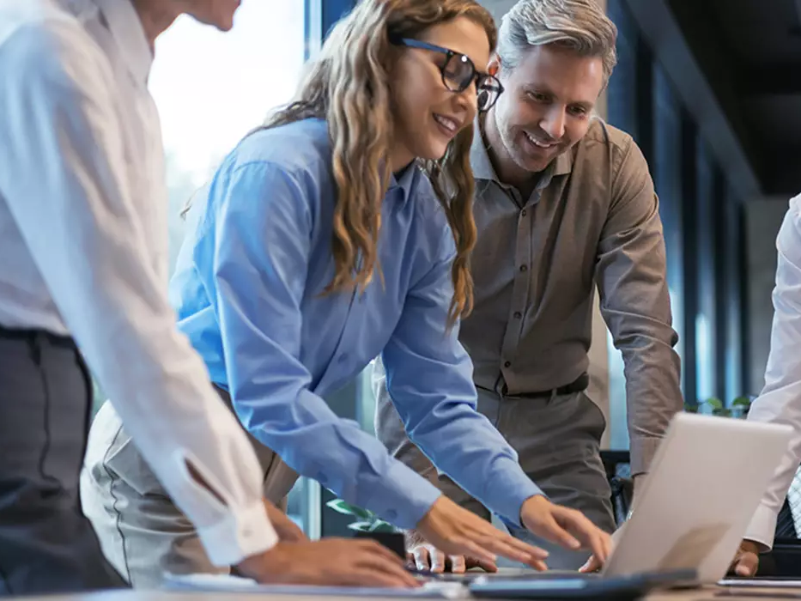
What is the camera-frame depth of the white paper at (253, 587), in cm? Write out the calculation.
Edges: (162, 581), (467, 591)
Physical size parallel to the image plane ≈ 31.2 cm
Size in pixels = √((467 - 162)² + (591 - 581)²) = 305 px
Focal length ≈ 1260 px
Distance from the camera = focal length × physical size / size in pixels = 1260 × 31.2 / 305 = 128.9 cm
